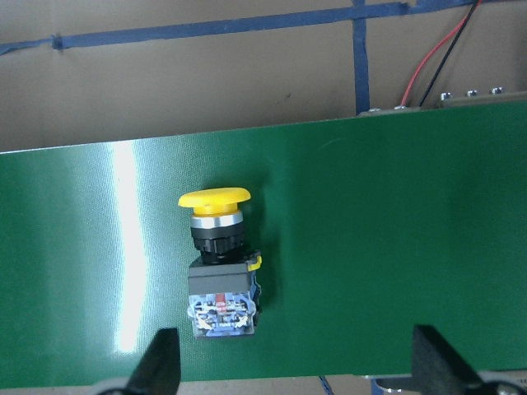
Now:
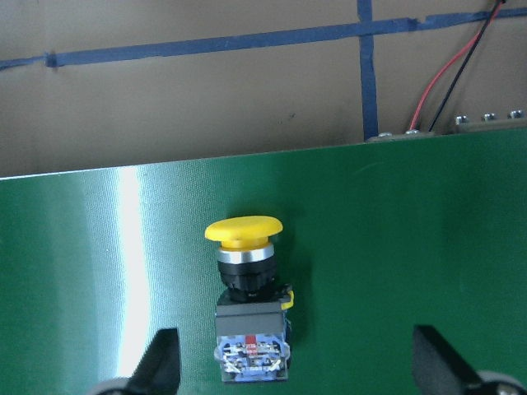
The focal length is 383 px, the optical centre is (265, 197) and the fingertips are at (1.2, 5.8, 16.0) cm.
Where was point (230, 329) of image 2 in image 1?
[202, 289]
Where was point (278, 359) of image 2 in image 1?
[245, 316]
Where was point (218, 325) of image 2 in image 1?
[191, 285]
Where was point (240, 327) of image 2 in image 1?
[211, 287]
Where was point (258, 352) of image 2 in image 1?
[227, 309]
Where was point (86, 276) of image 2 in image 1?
[71, 245]
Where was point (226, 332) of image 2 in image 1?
[197, 291]
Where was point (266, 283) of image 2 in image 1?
[234, 247]
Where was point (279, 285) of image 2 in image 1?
[249, 250]
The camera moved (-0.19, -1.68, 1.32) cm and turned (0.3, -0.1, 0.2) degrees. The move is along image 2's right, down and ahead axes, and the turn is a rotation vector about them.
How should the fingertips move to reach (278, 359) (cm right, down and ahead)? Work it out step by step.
Match in image 1: (245, 316)
Lens distortion: small
With the camera's turn undone = (245, 316) rotated by (-0.3, 0.1, -0.2) degrees = (246, 318)
Parallax in y = 318 - 359 = -41 px
Pixels from centre = 318 - 197 = 121 px
Depth = (focal length * move down - pixels from centre * move ahead) / parallax = (383 * (-1.68) - 121 * 1.32) / (-41) = (-643.44 - 159.72) / (-41) = -803.16 / (-41) = 19.6 cm
Right of the camera = (x - centre x) * depth / focal length = (278 - 265) * 19.6 / 383 = 0.7 cm
Down from the camera = (y - centre y) * depth / focal length = (359 - 197) * 19.6 / 383 = 8.3 cm
From the fingertips = (right, down, depth) - fingertips = (0.7, 8.3, 19.6) - (1.2, 5.8, 16.0) = (-0.5, 2.5, 3.6) cm
If I closed now, would that point be between the fingertips? no
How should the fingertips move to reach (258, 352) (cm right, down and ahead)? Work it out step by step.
Match in image 1: (227, 309)
Lens distortion: small
With the camera's turn undone = (227, 309) rotated by (-0.3, 0.1, -0.2) degrees = (228, 311)
Parallax in y = 311 - 352 = -41 px
Pixels from centre = 311 - 197 = 114 px
Depth = (focal length * move down - pixels from centre * move ahead) / parallax = (383 * (-1.68) - 114 * 1.32) / (-41) = (-643.44 - 150.48) / (-41) = -793.92 / (-41) = 19.4 cm
Right of the camera = (x - centre x) * depth / focal length = (258 - 265) * 19.4 / 383 = -0.4 cm
Down from the camera = (y - centre y) * depth / focal length = (352 - 197) * 19.4 / 383 = 7.9 cm
From the fingertips = (right, down, depth) - fingertips = (-0.4, 7.9, 19.4) - (1.2, 5.8, 16.0) = (-1.6, 2.1, 3.4) cm
If I closed now, would that point be between the fingertips? no
